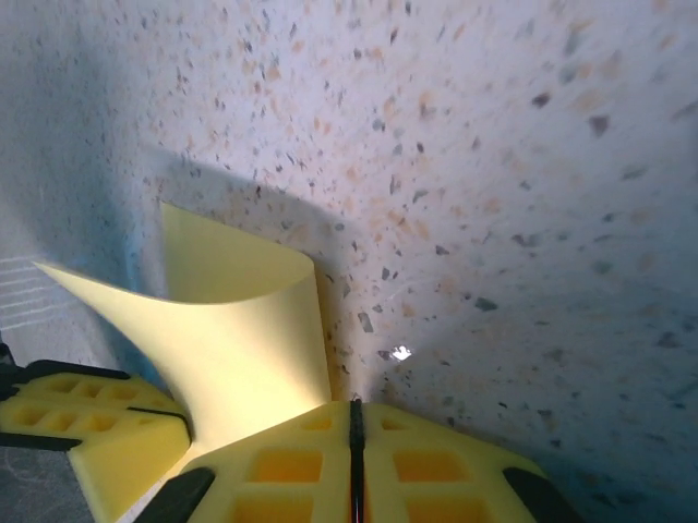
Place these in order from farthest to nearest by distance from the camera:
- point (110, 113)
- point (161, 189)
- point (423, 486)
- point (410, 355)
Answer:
point (110, 113) → point (161, 189) → point (410, 355) → point (423, 486)

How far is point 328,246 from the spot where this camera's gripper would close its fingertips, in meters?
0.039

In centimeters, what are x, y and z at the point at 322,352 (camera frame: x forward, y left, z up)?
(10.0, 0.7, -2.0)

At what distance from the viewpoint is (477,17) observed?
0.207 feet

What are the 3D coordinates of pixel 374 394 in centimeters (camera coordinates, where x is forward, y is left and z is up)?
(9.3, -0.5, -2.8)

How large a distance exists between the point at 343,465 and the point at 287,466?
0.012m

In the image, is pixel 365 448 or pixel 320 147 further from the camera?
pixel 320 147

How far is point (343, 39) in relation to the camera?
0.081 m

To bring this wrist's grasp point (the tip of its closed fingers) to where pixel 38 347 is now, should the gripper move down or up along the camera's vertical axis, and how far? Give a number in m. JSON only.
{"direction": "down", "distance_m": 0.041}

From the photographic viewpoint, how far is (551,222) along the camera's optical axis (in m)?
0.061

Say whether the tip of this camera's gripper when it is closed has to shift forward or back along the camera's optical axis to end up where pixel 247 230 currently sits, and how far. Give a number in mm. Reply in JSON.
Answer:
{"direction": "forward", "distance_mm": 23}

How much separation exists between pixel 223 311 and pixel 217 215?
35mm

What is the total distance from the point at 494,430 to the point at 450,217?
38 millimetres

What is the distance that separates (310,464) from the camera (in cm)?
7.0

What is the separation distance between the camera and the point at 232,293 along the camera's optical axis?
4.97 inches

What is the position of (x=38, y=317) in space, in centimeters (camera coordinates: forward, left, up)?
(36.5, 26.9, -4.5)

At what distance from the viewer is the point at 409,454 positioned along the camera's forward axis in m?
0.070

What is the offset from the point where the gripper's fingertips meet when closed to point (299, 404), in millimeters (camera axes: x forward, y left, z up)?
(13, 14, 0)

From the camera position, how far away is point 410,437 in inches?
2.87

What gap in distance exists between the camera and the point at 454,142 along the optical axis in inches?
2.73

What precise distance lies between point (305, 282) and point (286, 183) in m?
0.024

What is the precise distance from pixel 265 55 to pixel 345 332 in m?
0.066

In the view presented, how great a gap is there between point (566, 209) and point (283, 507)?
0.188ft

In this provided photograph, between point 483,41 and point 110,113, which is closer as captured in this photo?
point 483,41

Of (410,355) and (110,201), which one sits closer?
(410,355)

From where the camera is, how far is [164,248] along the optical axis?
15.5 centimetres

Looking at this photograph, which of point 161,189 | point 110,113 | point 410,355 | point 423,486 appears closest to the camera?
point 423,486
